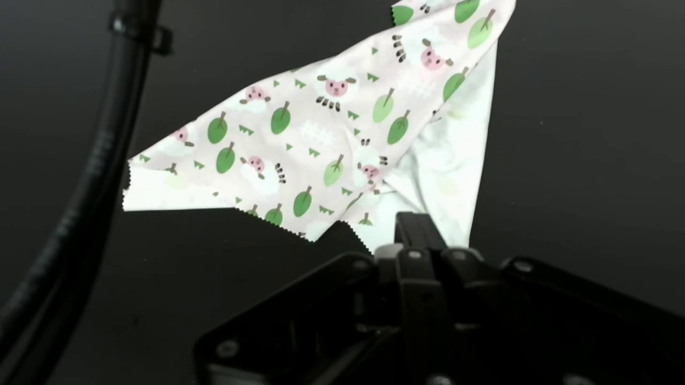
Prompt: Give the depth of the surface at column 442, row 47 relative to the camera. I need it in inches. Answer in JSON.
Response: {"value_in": 9.7}

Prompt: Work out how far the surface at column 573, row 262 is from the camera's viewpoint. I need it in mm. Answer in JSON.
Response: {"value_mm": 298}

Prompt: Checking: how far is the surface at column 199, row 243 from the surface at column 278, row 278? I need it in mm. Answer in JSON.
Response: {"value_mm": 66}

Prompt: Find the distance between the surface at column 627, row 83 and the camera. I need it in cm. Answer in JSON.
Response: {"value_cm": 27.0}

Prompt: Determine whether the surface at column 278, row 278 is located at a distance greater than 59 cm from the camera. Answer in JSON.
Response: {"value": false}

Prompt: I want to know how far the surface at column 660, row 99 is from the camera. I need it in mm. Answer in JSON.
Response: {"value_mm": 272}

